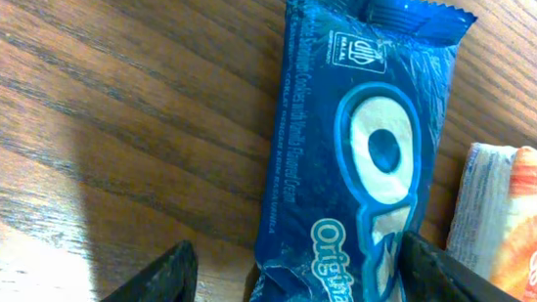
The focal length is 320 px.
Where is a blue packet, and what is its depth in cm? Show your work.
Location: (372, 41)
Edge pixels: (271, 146), (432, 166)
Span in pixels = sqrt((432 - 271)^2 + (166 - 146)^2) = 162 px
Actual span ≈ 4.6 cm
Distance from the camera = focal length * actual span / span in pixels = 320 * 4.6 / 162 = 9.1 cm
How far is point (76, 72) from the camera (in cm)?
8.4
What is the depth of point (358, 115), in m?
0.083
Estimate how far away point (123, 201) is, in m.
0.090
